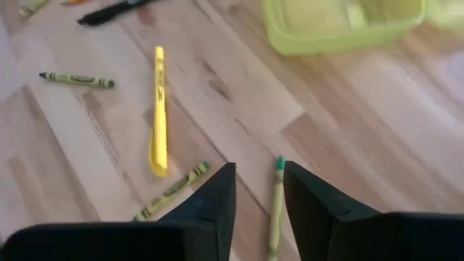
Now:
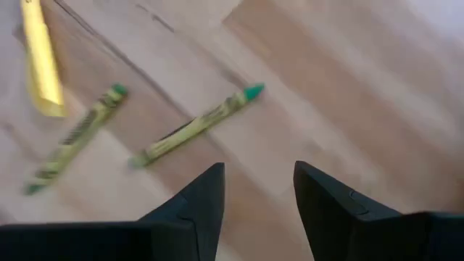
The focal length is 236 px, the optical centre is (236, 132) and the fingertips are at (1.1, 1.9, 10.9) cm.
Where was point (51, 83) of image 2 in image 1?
[163, 154]
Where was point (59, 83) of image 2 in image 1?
[167, 154]
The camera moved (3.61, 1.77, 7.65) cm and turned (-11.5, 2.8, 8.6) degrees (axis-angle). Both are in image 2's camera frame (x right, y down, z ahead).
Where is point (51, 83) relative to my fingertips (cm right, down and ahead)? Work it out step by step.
Match in image 1: (163, 154)
Lens distortion: small
Without the rotation = (163, 154) rotated by (11.5, -2.8, -8.6) degrees = (151, 118)
Disparity in x = 151 - 51 = 100 px
Pixels from centre = 151 - 236 = -85 px
Depth = (focal length · move right - pixels from centre · move ahead) / disparity = (236 · 3.61 - (-85) · 7.65) / 100 = (851.96 - (-650.25)) / 100 = 1502.21 / 100 = 15.0 cm
Right of the camera ≈ -12.0 cm
Down from the camera ≈ -3.2 cm
Offset = (right, down, depth) - fingertips = (-12.0, -3.2, 15.0) - (1.1, 1.9, 10.9) = (-13.1, -5.1, 4.1) cm
Between the fingers? no
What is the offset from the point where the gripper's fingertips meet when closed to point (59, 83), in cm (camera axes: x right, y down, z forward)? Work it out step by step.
Match in image 1: (167, 154)
Lens distortion: small
Without the rotation = (167, 154) rotated by (11.5, -2.8, -8.6) degrees = (155, 118)
Disparity in x = 155 - 59 = 96 px
Pixels from centre = 155 - 236 = -81 px
Depth = (focal length · move right - pixels from centre · move ahead) / disparity = (236 · 3.61 - (-81) · 7.65) / 96 = (851.96 - (-619.65)) / 96 = 1471.61 / 96 = 15.3 cm
Right of the camera = (x - centre x) · depth / focal length = (59 - 236) · 15.3 / 236 = -11.5 cm
Down from the camera = (y - centre y) · depth / focal length = (83 - 132) · 15.3 / 236 = -3.2 cm
Offset = (right, down, depth) - fingertips = (-11.5, -3.2, 15.3) - (1.1, 1.9, 10.9) = (-12.6, -5.1, 4.4) cm
Between the fingers? no
